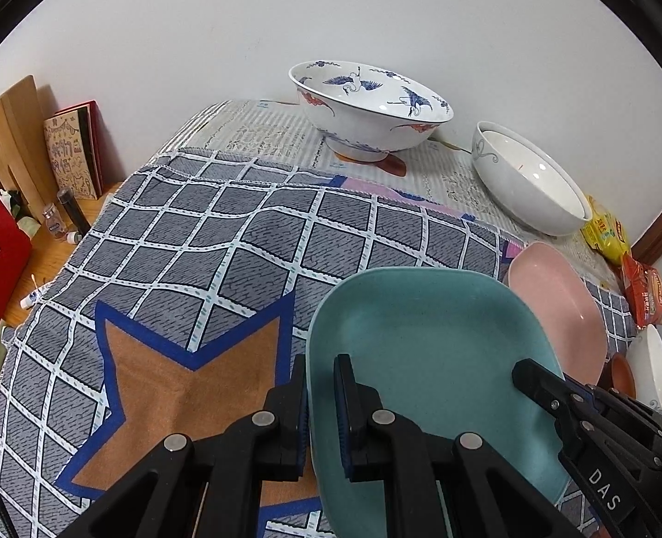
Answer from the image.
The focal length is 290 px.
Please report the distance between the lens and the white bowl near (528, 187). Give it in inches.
Roughly 9.3 in.
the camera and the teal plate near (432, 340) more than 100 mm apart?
Yes.
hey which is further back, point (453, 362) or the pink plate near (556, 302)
I think the pink plate near (556, 302).
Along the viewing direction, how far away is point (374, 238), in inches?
It's about 7.9 in away.
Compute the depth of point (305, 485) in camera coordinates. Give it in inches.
Approximately 4.6 in.
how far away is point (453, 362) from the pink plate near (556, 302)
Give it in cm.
Approximately 18.1 cm.
